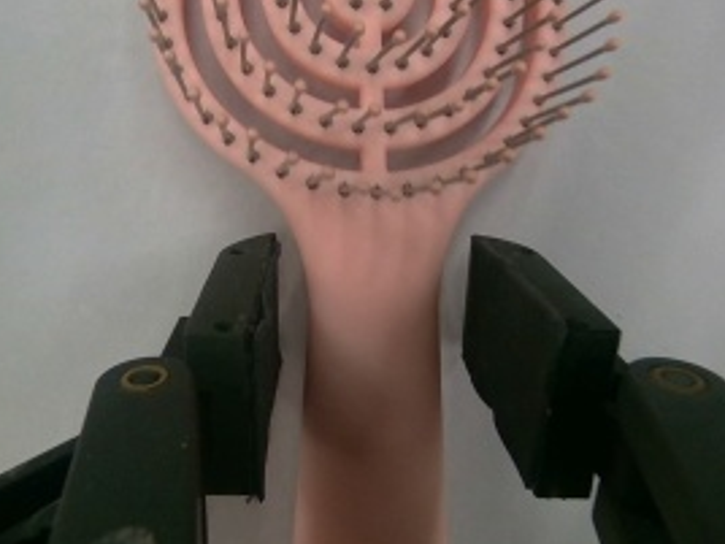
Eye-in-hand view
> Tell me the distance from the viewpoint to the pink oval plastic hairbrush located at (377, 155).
8.6 cm
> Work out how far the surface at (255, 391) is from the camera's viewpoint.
7.1 cm
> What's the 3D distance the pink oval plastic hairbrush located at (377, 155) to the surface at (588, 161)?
5.4 cm
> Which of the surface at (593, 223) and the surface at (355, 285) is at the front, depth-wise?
the surface at (355, 285)
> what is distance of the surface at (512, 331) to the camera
8.0 cm
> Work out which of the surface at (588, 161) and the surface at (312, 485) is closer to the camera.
the surface at (312, 485)
